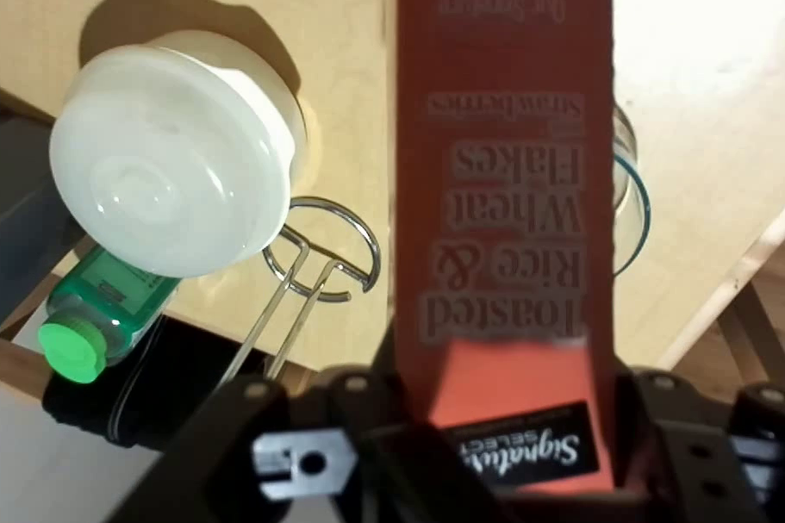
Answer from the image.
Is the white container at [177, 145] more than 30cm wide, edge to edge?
Nope
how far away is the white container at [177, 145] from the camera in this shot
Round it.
48cm
